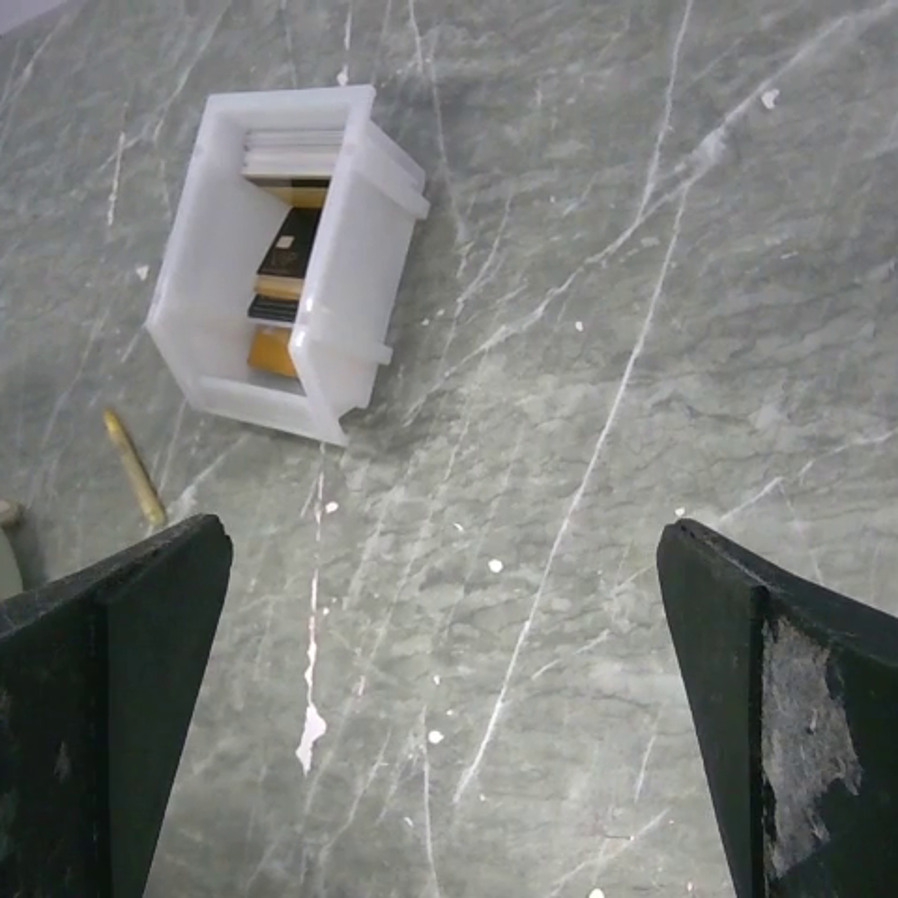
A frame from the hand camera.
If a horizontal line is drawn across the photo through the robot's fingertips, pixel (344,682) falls below it.
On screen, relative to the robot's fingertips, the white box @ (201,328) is higher.
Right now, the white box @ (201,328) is 0.342 metres from the gripper tips.
